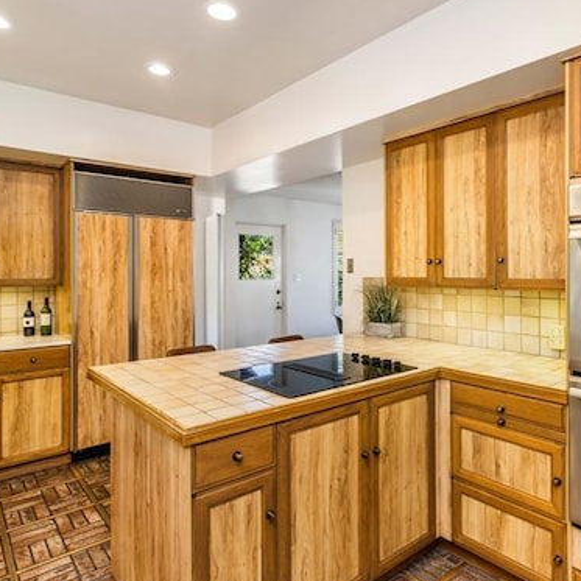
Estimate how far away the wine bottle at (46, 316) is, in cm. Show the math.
Edges: (46, 296), (46, 336)
Real size: about 32.7 cm
Size in pixels = 336 - 296 = 40 px
Focal length: about 450 px
Distance from the camera = focal length * real size / size in pixels = 450 * 32.7 / 40 = 367.9 cm
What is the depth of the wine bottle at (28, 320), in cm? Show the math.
Edges: (29, 300), (29, 336)
Real size: about 30.1 cm
Size in pixels = 336 - 300 = 36 px
Distance from the camera = focal length * real size / size in pixels = 450 * 30.1 / 36 = 376.2 cm
